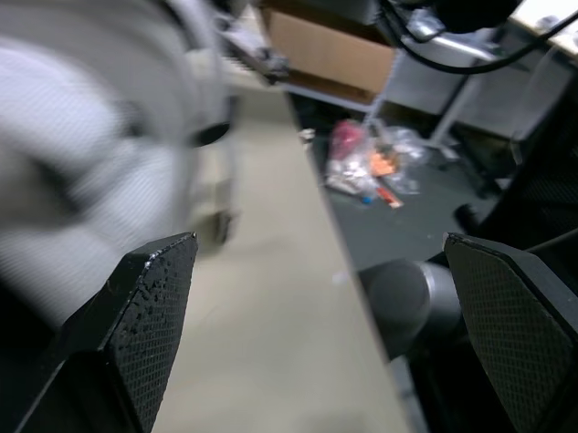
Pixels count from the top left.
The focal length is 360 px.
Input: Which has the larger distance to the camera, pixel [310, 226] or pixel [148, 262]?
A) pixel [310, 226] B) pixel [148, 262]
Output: A) pixel [310, 226]
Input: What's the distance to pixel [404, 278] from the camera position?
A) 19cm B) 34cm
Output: B) 34cm
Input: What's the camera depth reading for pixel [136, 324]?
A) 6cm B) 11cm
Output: A) 6cm
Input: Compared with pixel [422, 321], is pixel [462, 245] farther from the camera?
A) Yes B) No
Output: B) No
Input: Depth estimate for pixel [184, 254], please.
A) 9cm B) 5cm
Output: A) 9cm
